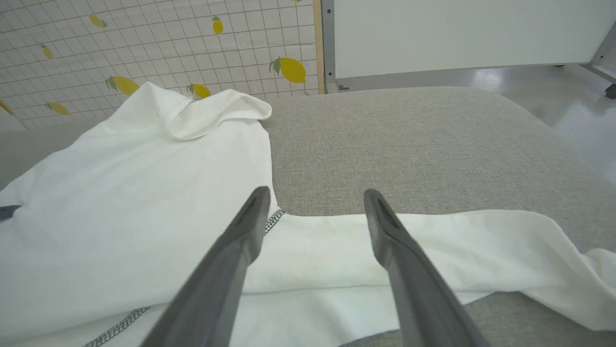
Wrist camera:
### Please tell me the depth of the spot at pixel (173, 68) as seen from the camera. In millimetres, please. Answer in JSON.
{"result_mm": 778}

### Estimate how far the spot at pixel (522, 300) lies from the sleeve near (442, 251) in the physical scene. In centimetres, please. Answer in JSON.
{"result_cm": 6}

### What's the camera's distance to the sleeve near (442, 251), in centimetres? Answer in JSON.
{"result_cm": 16}

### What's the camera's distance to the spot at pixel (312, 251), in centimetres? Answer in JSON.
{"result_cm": 17}

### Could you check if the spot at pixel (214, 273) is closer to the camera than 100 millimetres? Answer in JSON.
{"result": true}

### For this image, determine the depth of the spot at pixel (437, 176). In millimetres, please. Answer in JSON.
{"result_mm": 220}

